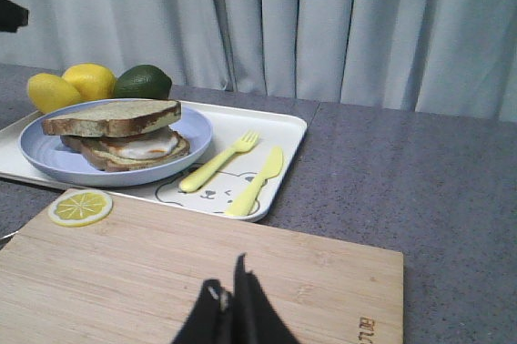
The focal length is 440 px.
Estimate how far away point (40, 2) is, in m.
0.79
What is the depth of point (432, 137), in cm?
59.7
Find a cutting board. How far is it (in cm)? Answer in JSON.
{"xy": [50, 331], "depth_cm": 31.2}
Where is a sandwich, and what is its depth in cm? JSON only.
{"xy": [119, 135], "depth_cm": 47.6}
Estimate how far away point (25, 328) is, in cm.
31.5
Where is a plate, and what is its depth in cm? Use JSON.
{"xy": [45, 151], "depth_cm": 53.4}
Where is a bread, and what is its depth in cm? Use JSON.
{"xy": [115, 117], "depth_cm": 48.2}
